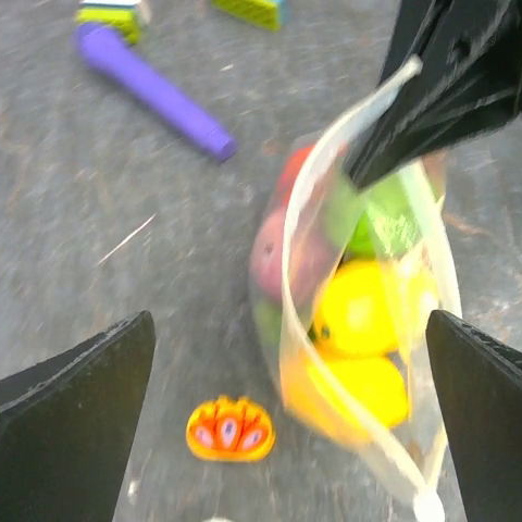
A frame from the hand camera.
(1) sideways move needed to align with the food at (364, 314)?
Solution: Should be 0.041 m to the right.
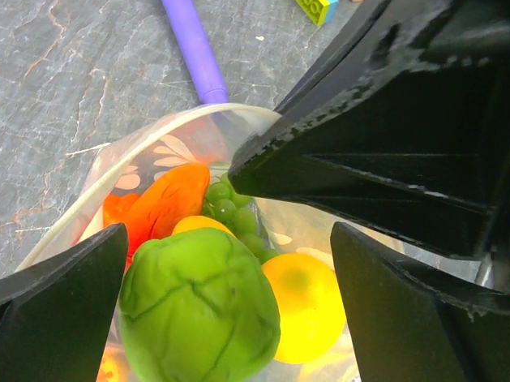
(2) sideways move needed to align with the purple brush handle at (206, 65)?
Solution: Should be 0.026 m to the left.
